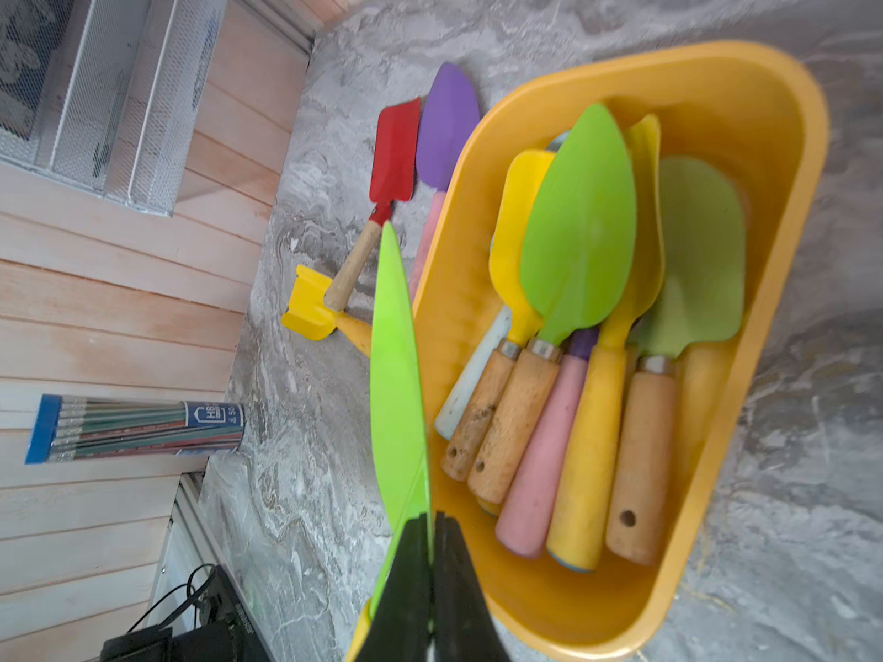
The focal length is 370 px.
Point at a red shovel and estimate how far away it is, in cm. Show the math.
Position in the image: (398, 120)
Endpoints: (357, 280), (412, 100)
Span in the image = √((412 - 357)² + (280 - 100)²) = 188 px
Physical span ≈ 17.2 cm
Distance from the camera = focal length · physical span / span in the image = 370 · 17.2 / 188 = 33.9 cm
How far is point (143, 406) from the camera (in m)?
0.440
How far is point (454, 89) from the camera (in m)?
0.321
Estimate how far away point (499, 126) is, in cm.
22.3
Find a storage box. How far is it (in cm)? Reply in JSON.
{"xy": [737, 102], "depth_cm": 15.8}
